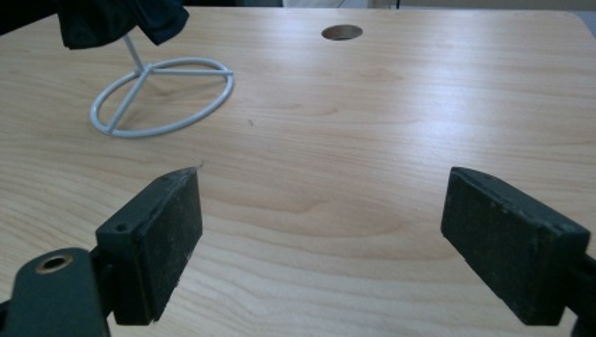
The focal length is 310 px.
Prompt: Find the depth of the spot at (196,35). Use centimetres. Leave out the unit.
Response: 40.6

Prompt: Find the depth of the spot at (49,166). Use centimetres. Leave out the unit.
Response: 23.8

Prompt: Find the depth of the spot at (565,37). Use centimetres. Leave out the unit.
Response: 30.6

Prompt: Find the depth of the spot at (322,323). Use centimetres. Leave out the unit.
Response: 13.9

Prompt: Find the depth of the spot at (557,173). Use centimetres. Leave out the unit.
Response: 18.6

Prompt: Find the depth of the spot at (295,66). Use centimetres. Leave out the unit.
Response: 31.7

